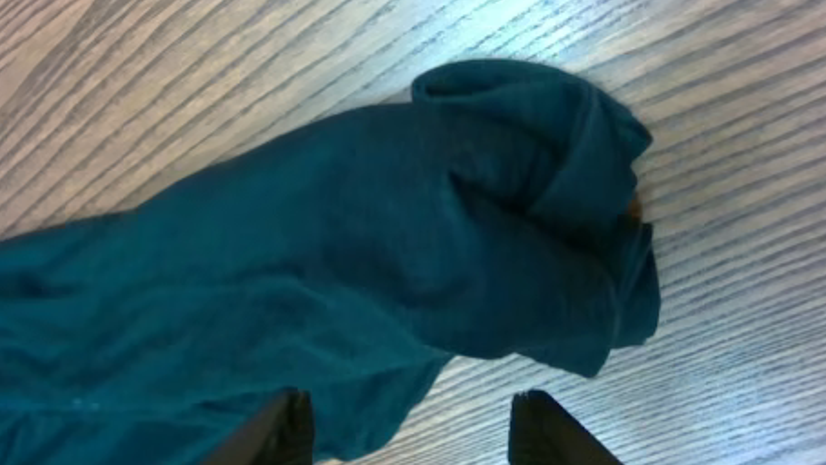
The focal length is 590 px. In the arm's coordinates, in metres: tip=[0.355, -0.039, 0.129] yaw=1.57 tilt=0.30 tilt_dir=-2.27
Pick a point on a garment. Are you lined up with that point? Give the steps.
Garment: at (541, 226)
Where the gripper would land: (488, 228)
Gap right in the picture ≈ 0.018 m
Gap up in the picture ≈ 0.000 m
Picture right, in the arm's axes = (cos(yaw), sin(yaw)) = (cos(1.57), sin(1.57)) = (0.001, 1.000)
Picture up, in the arm's axes = (-sin(yaw), cos(yaw)) = (-1.000, 0.001)
Move = gap right × picture right + gap up × picture up = 0.018 × (0.001, 1.000) + 0.000 × (-1.000, 0.001) = (0.000, 0.018) m
New position = tip + move = (0.355, -0.039) + (0.000, 0.018) = (0.355, -0.021) m
Length of the move = √(0.000² + 0.018²) = 0.018 m
Lined up (within 0.02 m)? 0.018 < 0.02, so yes
